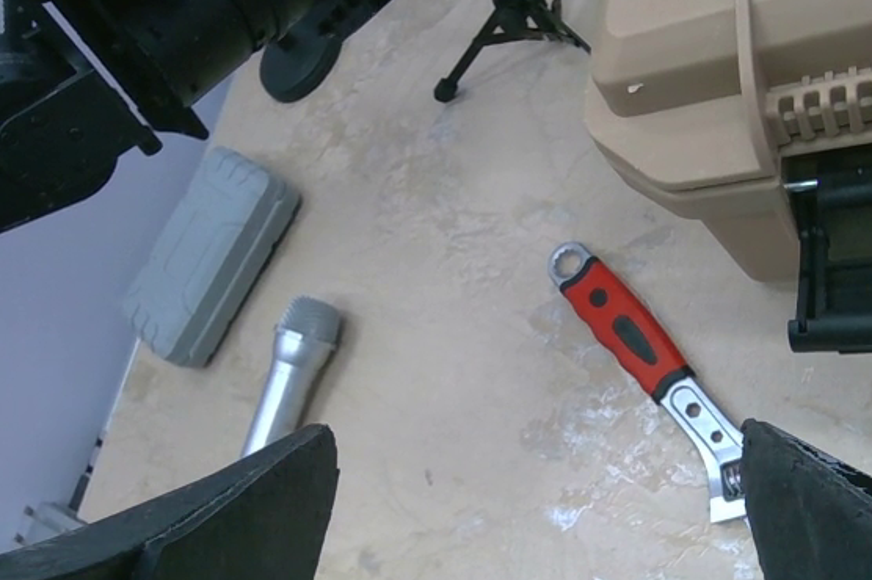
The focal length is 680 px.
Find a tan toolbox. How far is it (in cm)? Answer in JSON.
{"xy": [797, 87], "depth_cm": 21.3}
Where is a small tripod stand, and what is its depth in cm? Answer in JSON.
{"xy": [515, 10], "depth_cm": 50.6}
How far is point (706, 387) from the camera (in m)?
0.403
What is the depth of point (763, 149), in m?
0.219
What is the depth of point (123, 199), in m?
0.752
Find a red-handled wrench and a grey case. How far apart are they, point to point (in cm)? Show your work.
Red-handled wrench: at (631, 334), depth ≈ 42.0 cm
Grey case: at (237, 206), depth ≈ 62.0 cm
Offset across the image ≈ 35.5 cm
Depth offset = 62.0 − 42.0 = 20.0 cm
Distance = √(offset across the image² + depth offset²) = √(35.5² + 20.0²) = 40.7 cm
